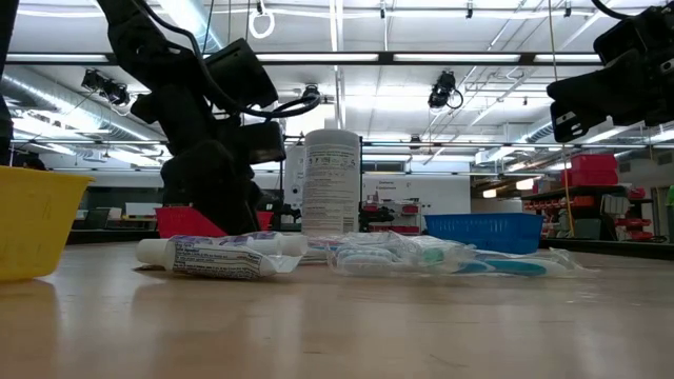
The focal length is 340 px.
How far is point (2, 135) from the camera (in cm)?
40.1
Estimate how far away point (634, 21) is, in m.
0.356
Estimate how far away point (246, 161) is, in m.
0.391
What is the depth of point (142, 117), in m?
0.386
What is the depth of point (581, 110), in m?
0.364
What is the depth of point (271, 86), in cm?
38.9
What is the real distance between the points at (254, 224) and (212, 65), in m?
0.182
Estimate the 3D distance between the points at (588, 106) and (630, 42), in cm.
8.3
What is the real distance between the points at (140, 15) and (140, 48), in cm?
4.4
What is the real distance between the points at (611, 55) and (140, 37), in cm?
51.7
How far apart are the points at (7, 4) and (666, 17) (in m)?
0.714
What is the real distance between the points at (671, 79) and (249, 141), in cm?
43.1
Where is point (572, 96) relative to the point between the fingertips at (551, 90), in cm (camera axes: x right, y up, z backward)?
1.6, -0.9, 0.9
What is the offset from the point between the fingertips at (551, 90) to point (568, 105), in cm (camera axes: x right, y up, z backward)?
2.2, -1.5, -0.7
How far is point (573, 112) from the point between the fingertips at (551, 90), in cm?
4.1
